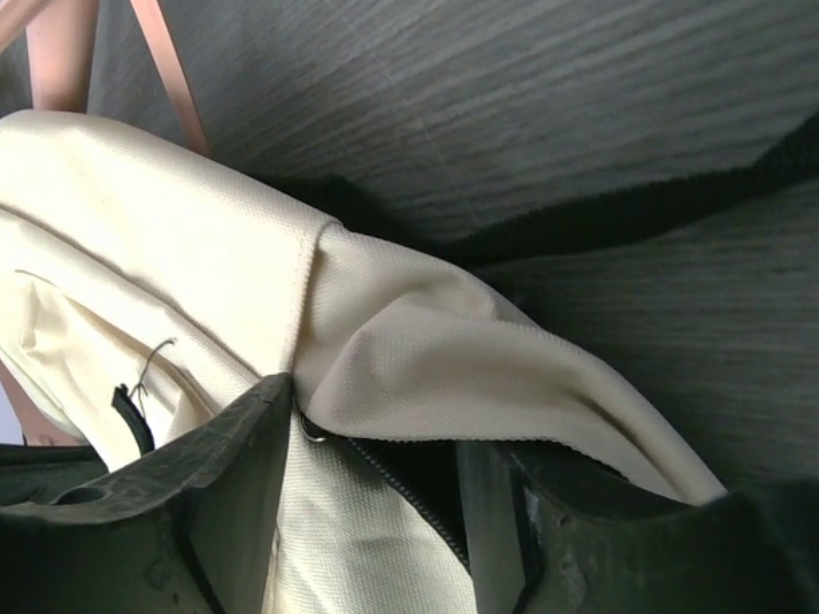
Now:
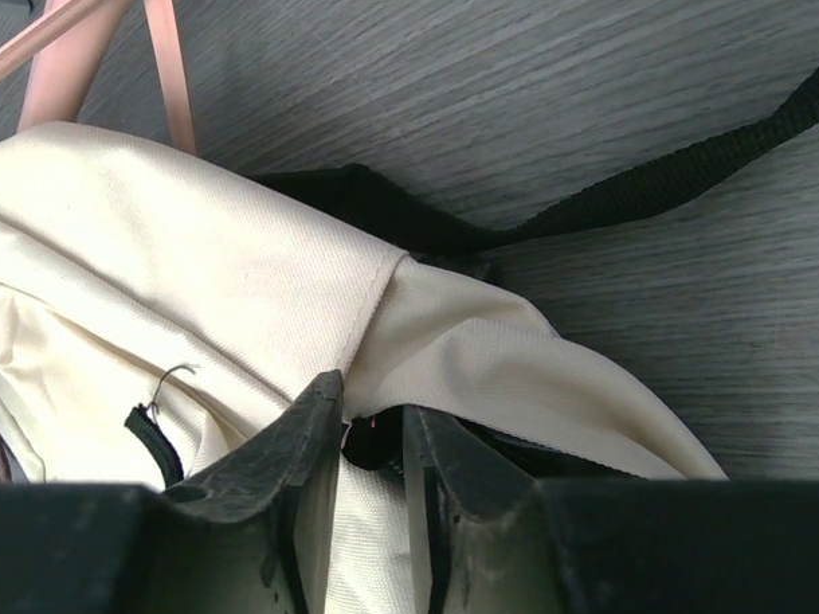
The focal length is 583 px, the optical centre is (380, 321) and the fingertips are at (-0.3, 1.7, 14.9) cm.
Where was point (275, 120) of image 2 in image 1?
[294, 101]
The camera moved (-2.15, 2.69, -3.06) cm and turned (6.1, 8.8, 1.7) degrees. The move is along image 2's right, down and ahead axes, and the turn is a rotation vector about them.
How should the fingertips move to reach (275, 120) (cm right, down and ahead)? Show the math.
Same point in image 1: (294, 101)
Lens distortion: small
Corrected for the turn = (294, 101) rotated by (-6.1, -8.8, -1.7) degrees = (198, 167)
Shift in x = 198 - 275 = -77 px
Pixels from centre = 198 - 380 = -182 px
Depth = (focal length × move right - pixels from centre × move ahead) / shift = (583 × (-2.15) - (-182) × (-3.06)) / (-77) = (-1253.45 - 556.92) / (-77) = -1810.37 / (-77) = 23.5 cm
Right of the camera = (x - centre x) × depth / focal length = (275 - 380) × 23.5 / 583 = -4.2 cm
Down from the camera = (y - centre y) × depth / focal length = (120 - 321) × 23.5 / 583 = -8.1 cm
Offset = (right, down, depth) - fingertips = (-4.2, -8.1, 23.5) - (-0.3, 1.7, 14.9) = (-3.9, -9.8, 8.6) cm
Would closing now pinch that exact spot? no
